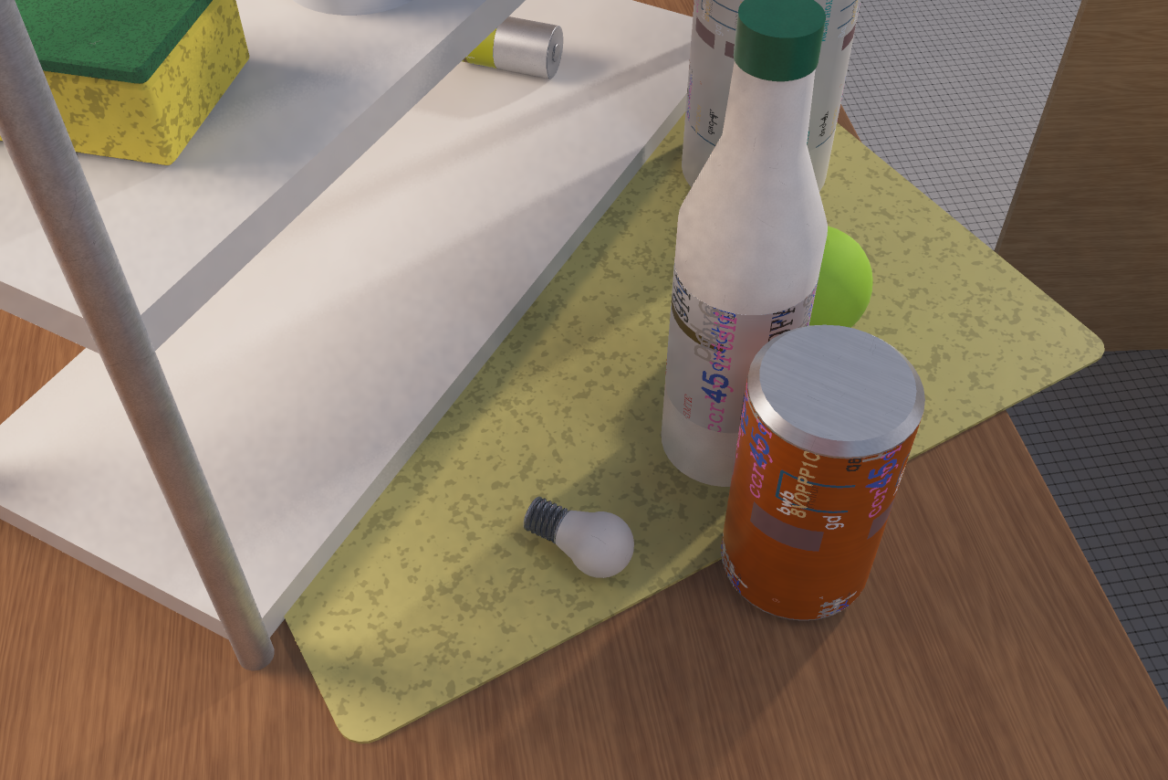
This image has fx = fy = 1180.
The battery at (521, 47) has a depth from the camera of 73.3 cm.
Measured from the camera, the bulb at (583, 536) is 50.8 cm away.
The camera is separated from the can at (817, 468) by 42.7 cm.
